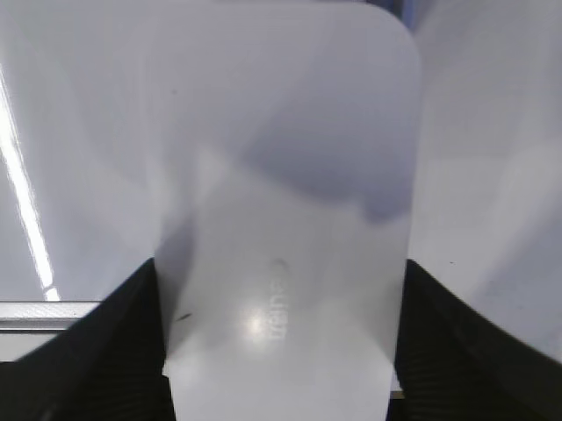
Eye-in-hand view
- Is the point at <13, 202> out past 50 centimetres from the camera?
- no
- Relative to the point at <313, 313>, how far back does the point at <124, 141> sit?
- 8.5 centimetres
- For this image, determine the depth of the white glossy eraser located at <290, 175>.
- 9.5 centimetres
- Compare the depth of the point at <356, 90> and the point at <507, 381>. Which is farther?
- the point at <356, 90>
